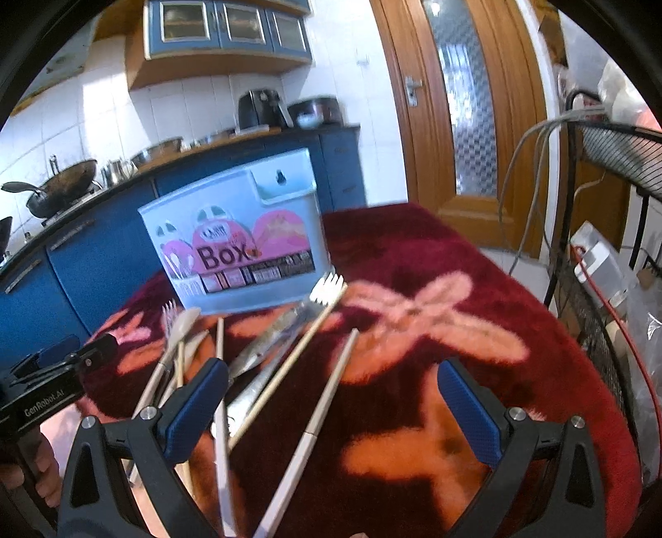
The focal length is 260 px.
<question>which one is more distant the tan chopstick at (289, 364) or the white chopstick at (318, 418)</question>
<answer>The tan chopstick</answer>
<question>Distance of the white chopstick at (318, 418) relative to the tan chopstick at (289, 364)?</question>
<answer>0.054 m</answer>
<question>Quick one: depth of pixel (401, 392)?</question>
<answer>0.138 m</answer>
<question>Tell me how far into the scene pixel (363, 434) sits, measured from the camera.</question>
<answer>0.119 m</answer>
